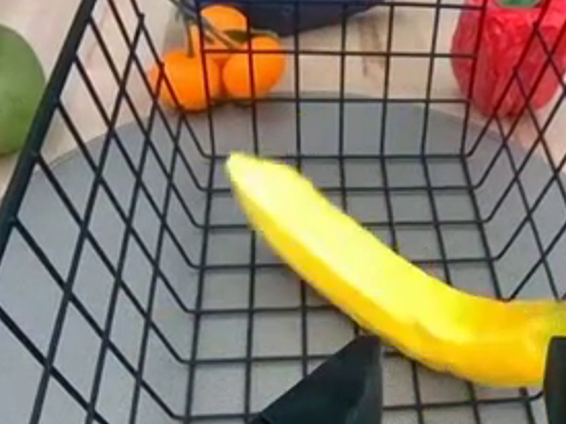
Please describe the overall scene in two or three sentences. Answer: A yellow banana lies inside a black wire basket, with the dark tips of a gripper visible at the lower edge of the view. Beyond the basket are a cluster of small orange fruits, a shiny red object, and part of a dark object. A rounded green object is partly visible at the left edge.
Please report the distance between the lens and point (19,348). Answer: 34.0 cm.
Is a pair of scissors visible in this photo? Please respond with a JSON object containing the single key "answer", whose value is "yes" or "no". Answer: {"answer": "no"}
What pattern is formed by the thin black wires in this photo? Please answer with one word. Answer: Grid
